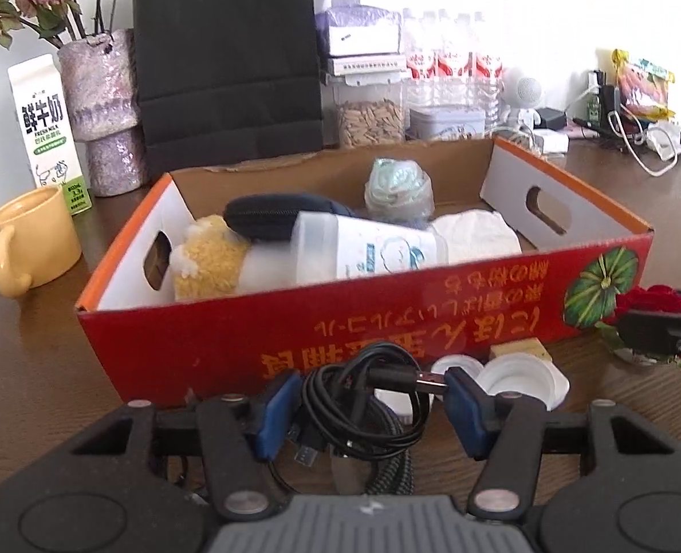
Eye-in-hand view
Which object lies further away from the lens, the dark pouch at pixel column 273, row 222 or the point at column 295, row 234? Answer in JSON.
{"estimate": "dark pouch at pixel column 273, row 222"}
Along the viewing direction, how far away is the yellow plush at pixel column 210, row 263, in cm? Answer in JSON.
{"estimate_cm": 25.2}
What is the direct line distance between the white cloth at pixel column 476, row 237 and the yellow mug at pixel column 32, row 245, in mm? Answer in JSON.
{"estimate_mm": 403}
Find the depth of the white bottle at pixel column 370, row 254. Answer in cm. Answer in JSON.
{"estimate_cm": 21.9}
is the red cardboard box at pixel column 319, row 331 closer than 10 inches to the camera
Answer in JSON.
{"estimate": true}
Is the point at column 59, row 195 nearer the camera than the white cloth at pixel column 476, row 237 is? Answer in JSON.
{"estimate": false}
